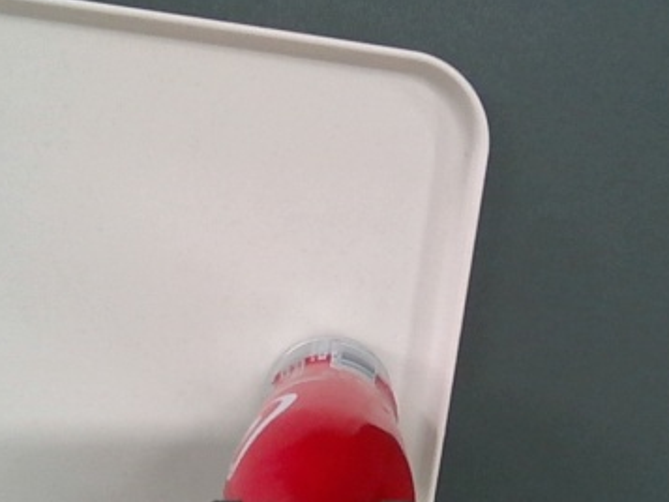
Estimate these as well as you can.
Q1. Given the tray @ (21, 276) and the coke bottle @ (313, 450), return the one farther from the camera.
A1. The tray.

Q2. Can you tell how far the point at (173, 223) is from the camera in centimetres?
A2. 27.8 cm.

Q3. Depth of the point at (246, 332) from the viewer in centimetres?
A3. 28.4 cm.

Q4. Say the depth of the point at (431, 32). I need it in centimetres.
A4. 28.2 cm.

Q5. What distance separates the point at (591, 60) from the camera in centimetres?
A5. 29.0 cm.

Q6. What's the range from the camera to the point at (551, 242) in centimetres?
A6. 29.5 cm.

